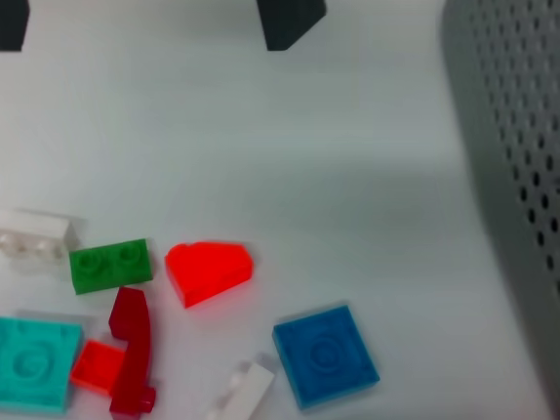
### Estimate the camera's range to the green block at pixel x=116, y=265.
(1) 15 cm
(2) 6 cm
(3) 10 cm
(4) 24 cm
(4) 24 cm

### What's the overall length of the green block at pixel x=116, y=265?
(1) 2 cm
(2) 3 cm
(2) 3 cm

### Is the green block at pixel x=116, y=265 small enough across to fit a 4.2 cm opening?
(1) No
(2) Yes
(2) Yes

